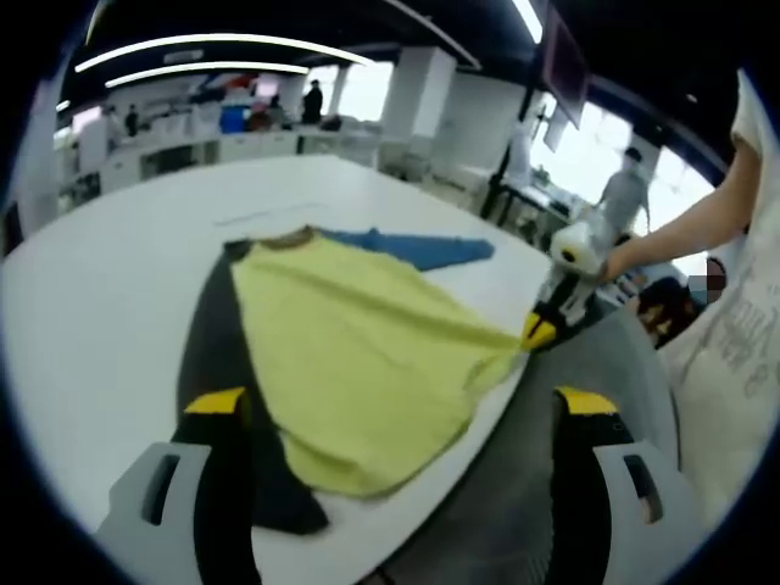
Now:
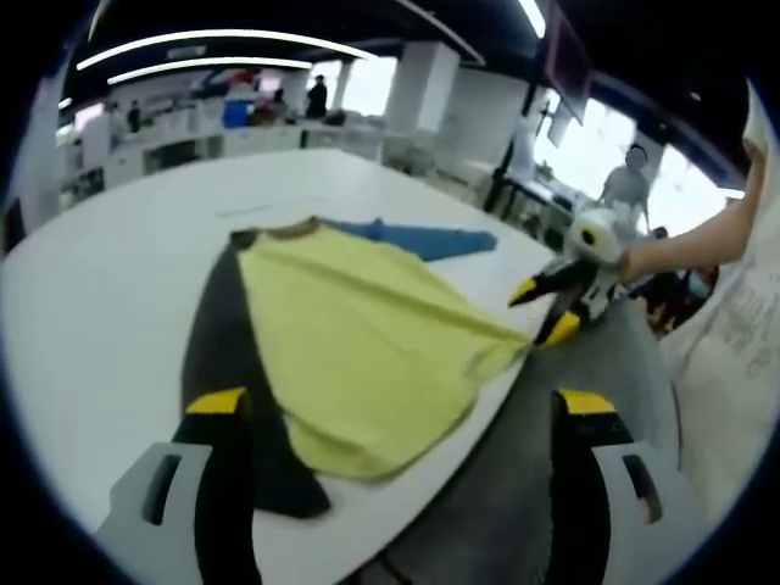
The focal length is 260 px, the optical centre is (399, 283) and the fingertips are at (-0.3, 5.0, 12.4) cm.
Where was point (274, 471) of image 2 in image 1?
[271, 486]
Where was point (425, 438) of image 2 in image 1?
[423, 453]
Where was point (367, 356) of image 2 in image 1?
[362, 370]
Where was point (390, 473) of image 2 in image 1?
[387, 490]
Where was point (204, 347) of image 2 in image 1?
[198, 360]
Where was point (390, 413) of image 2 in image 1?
[386, 429]
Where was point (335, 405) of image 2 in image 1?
[331, 421]
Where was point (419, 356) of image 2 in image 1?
[415, 369]
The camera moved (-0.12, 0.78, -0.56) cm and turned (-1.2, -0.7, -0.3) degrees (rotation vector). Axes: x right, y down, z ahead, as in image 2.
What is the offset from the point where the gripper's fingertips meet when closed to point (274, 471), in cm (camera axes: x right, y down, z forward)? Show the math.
In image 1: (271, 486)
Lens distortion: too large to triangulate
Depth ≈ 13.7 cm
Right of the camera ≈ -9.3 cm
Down from the camera ≈ 13.9 cm
From the fingertips = (right, down, depth) - fingertips = (-9.3, 13.9, 13.7) - (-0.3, 5.0, 12.4) = (-9.0, 8.9, 1.3) cm
Would closing now pinch that exact spot? no
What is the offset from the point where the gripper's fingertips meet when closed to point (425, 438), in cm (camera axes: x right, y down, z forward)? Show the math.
In image 1: (423, 453)
Lens distortion: too large to triangulate
Depth ≈ 19.9 cm
Right of the camera ≈ 2.3 cm
Down from the camera ≈ 13.6 cm
From the fingertips = (right, down, depth) - fingertips = (2.3, 13.6, 19.9) - (-0.3, 5.0, 12.4) = (2.6, 8.6, 7.5) cm
Would closing now pinch that exact spot? no
